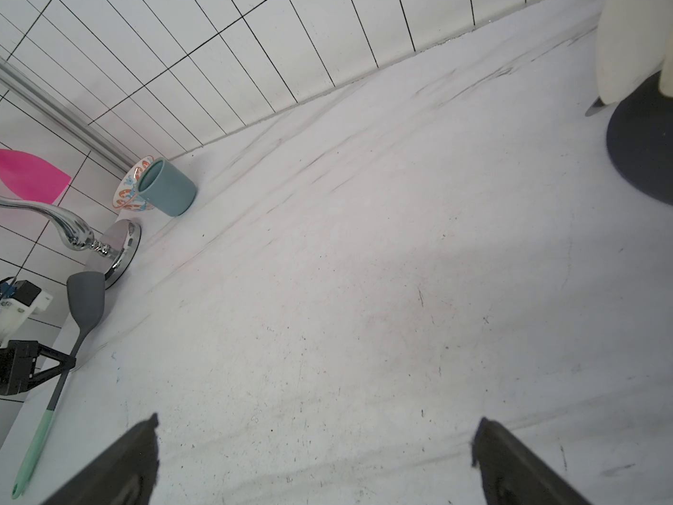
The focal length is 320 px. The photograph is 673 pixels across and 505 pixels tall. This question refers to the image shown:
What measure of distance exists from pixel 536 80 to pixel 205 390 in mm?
459

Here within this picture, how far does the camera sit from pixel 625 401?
0.644 ft

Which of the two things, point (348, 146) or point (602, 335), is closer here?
point (602, 335)

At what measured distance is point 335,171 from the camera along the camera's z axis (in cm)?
41.4

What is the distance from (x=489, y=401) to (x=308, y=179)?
314 millimetres

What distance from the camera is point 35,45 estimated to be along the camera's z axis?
1.822ft

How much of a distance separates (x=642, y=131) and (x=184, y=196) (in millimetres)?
578

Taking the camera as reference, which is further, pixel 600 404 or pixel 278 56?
pixel 278 56

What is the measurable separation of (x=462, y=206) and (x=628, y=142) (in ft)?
0.396

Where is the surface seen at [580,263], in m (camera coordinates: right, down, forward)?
(0.173, 0.008, 0.239)

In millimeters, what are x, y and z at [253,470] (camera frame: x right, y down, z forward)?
(-76, 184, 282)

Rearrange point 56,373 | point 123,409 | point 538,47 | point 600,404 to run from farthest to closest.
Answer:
point 56,373, point 123,409, point 538,47, point 600,404

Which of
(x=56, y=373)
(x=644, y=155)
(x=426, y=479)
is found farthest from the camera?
(x=56, y=373)

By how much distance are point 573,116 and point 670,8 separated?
0.125m

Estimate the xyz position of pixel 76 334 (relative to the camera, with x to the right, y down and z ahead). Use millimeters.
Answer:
(-482, 141, 560)

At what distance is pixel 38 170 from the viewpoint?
566 millimetres

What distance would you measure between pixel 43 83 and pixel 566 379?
95.1cm

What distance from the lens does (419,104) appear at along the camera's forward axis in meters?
0.394

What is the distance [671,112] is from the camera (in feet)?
0.821

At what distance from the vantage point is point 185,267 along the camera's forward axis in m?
0.484

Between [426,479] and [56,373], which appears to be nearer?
[426,479]

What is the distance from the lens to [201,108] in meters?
0.619

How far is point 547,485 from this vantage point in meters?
0.070
